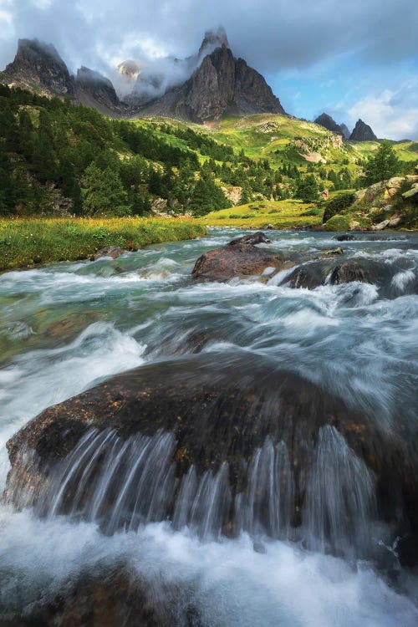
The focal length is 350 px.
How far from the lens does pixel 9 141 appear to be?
7669 centimetres

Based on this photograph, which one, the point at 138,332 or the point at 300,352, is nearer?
the point at 300,352

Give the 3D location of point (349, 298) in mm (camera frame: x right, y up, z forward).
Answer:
(4346, 454, 10750)

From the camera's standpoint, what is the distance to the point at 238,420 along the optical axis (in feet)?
13.2

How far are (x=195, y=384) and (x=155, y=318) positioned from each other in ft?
18.4

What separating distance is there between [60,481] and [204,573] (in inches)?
70.8

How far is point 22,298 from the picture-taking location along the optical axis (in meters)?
13.9

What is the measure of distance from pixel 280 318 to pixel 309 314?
0.82 metres

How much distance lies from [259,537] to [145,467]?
1345mm

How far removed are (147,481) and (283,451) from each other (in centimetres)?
149

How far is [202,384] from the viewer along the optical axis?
186 inches

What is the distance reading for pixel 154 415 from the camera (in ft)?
13.6

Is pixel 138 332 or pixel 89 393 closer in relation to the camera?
pixel 89 393

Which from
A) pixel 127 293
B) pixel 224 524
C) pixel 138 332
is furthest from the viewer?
pixel 127 293

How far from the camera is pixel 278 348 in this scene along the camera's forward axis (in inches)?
282

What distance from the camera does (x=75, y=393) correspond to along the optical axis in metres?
6.16

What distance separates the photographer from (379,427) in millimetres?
3881

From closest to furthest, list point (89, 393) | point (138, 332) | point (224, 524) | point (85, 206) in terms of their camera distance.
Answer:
point (224, 524) < point (89, 393) < point (138, 332) < point (85, 206)

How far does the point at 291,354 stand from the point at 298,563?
12.6 feet

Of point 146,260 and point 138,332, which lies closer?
point 138,332

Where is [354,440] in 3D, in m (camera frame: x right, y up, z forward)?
(1.55, -1.36, 3.68)

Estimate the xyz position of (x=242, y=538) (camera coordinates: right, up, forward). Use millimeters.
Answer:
(316, -2157, 3316)

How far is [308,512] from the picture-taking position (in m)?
3.38
